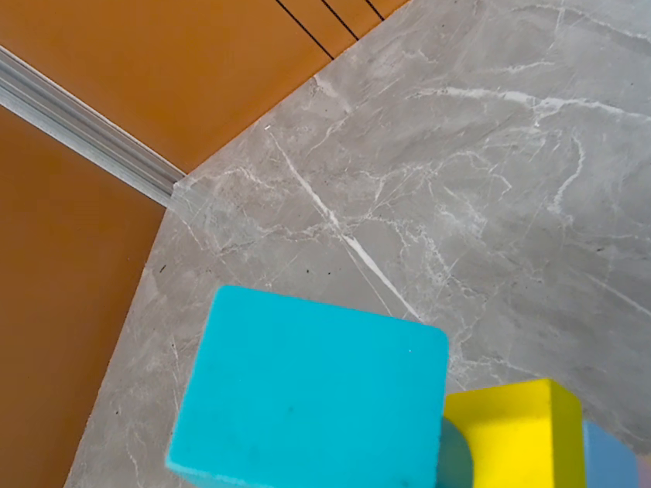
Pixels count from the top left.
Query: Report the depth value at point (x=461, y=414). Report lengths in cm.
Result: about 11.1 cm
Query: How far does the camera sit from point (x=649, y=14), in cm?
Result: about 26.7 cm
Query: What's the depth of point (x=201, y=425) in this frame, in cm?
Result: about 7.8 cm
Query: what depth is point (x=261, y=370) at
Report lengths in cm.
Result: about 8.1 cm
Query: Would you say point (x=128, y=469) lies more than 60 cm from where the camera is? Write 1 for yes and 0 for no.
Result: 0
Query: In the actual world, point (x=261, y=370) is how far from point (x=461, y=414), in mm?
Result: about 53 mm
